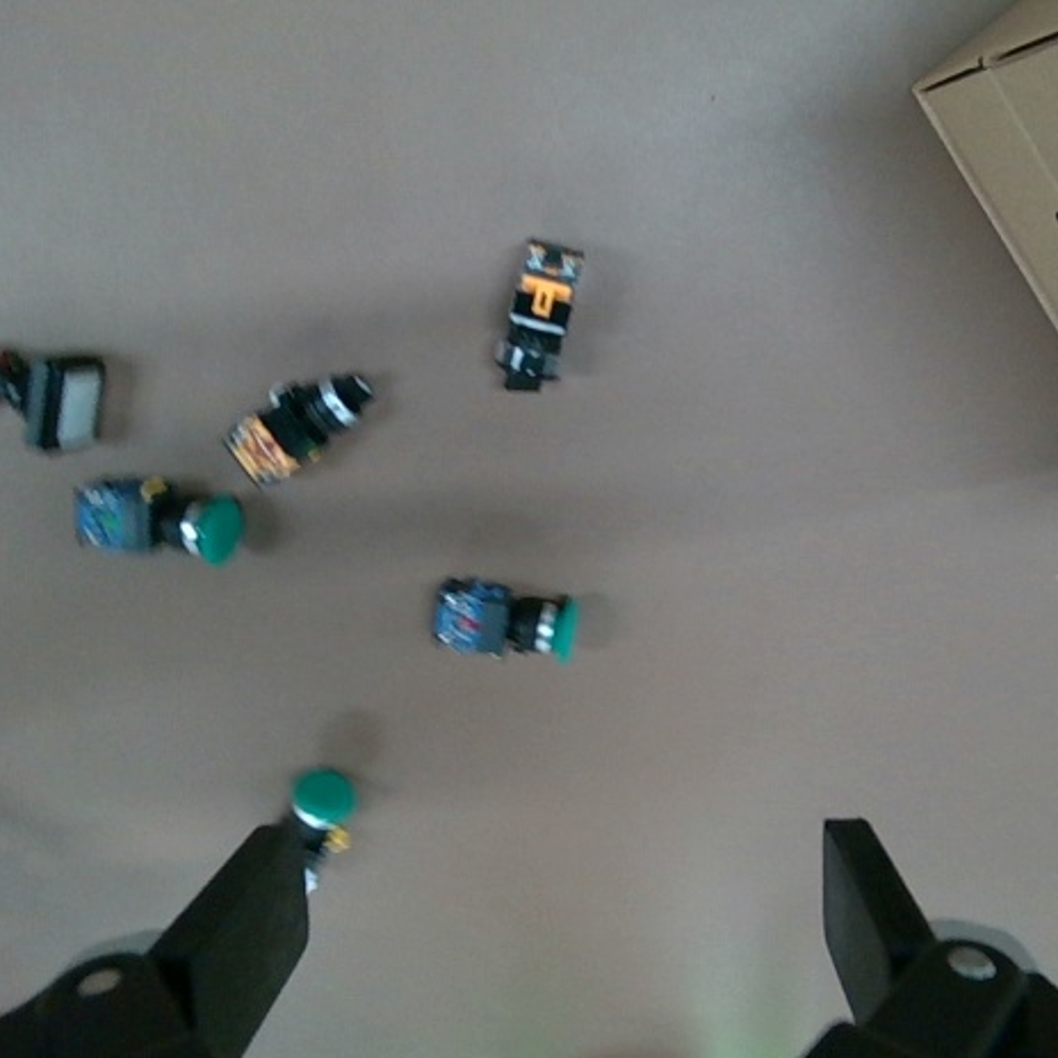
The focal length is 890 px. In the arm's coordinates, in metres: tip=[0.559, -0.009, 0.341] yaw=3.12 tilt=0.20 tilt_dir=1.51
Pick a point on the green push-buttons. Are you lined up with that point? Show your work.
Green push-buttons: at (498, 621)
Going straight down, the gripper lands at: (601, 431)
Error right in the picture ≈ -0.060 m
Error up in the picture ≈ -0.102 m
Picture right, in the arm's axes = (cos(yaw), sin(yaw)) = (cos(3.12), sin(3.12)) = (-1.000, 0.022)
Picture up, in the arm's axes = (-sin(yaw), cos(yaw)) = (-0.022, -1.000)
Move = error right × picture right + error up × picture up = -0.060 × (-1.000, 0.022) + (-0.102) × (-0.022, -1.000) = (0.062, 0.101) m
New position = tip + move = (0.559, -0.009) + (0.062, 0.101) = (0.621, 0.092) m
Length of the move = √(0.062² + 0.101²) = 0.119 m
Lined up (within 0.02 m)? 0.119 ≥ 0.02, so no
